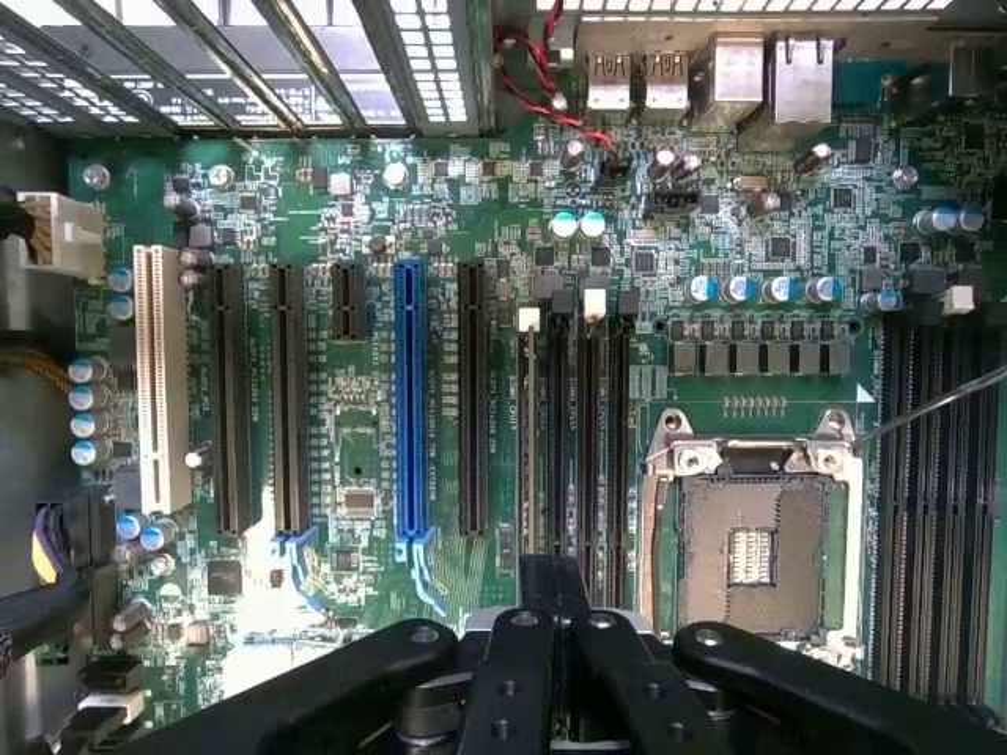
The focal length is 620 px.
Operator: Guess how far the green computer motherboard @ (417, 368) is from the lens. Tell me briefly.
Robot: The estimated depth of the green computer motherboard @ (417, 368) from the camera is 0.204 metres.
